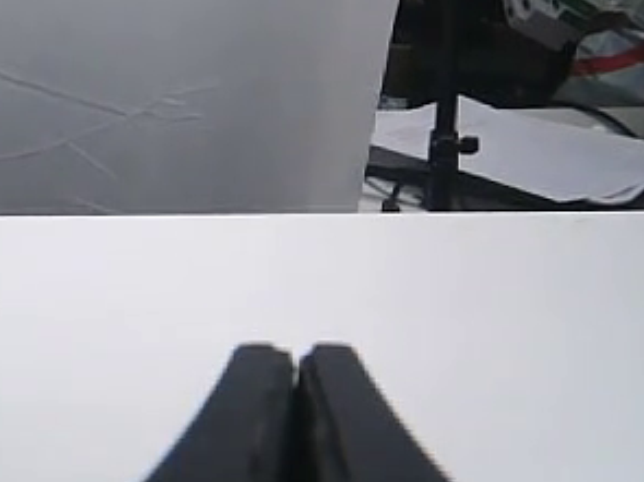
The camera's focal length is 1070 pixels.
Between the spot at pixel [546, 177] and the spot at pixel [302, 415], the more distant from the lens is the spot at pixel [546, 177].
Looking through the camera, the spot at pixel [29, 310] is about sixty centimetres away.
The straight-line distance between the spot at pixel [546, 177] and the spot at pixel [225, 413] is one hundred eight centimetres.
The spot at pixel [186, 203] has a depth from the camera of one hundred eleven centimetres.
